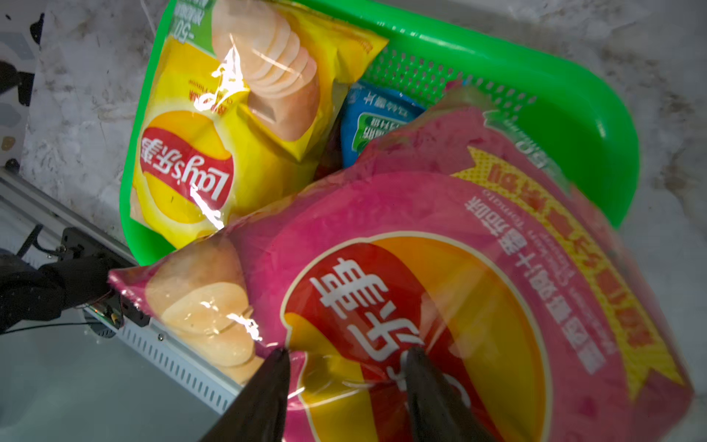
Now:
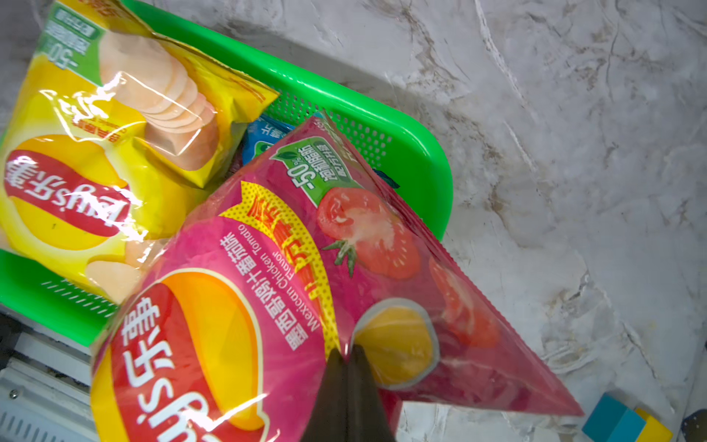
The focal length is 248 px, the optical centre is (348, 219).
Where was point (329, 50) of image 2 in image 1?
out of view
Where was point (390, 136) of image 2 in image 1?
[534, 96]
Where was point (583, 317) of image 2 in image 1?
out of view
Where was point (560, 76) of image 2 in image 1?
out of view
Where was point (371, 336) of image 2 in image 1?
moved
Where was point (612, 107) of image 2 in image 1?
out of view
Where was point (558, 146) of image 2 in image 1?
out of view
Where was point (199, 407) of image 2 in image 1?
moved
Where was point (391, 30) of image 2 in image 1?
out of view
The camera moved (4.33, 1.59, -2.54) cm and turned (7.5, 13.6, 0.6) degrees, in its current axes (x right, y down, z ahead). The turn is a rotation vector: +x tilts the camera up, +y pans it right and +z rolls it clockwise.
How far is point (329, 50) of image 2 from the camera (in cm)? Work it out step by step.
Match in image 1: out of view, so can't triangulate
Depth ≈ 31.6 cm
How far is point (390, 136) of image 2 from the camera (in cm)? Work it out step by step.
Match in image 1: (534, 96)
Lens distortion: small, but non-square pixels can throw off triangulation
Depth ≈ 22.3 cm
